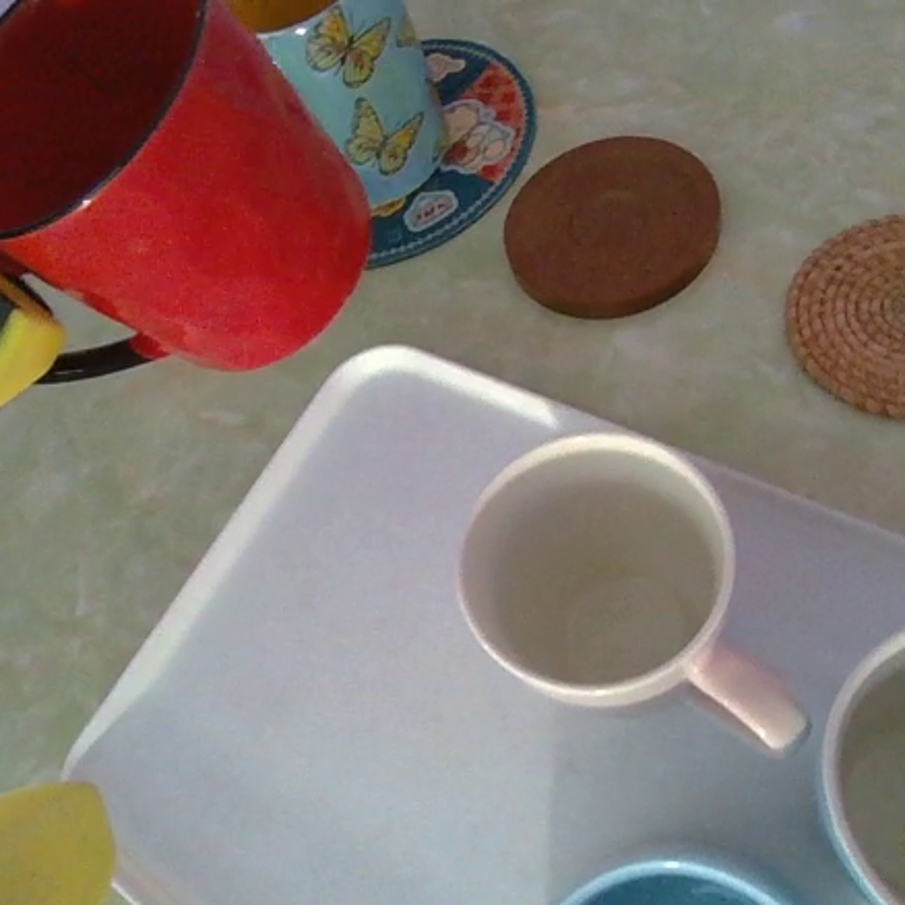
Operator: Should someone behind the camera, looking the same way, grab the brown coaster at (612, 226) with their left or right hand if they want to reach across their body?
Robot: left
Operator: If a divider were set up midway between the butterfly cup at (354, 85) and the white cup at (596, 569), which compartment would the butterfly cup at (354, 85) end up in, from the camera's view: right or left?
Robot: left
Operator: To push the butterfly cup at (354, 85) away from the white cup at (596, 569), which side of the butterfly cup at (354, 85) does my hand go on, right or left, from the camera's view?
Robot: right
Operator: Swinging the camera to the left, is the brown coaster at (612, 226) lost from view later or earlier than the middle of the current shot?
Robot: earlier
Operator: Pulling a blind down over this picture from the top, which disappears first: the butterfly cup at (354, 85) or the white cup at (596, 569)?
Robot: the butterfly cup
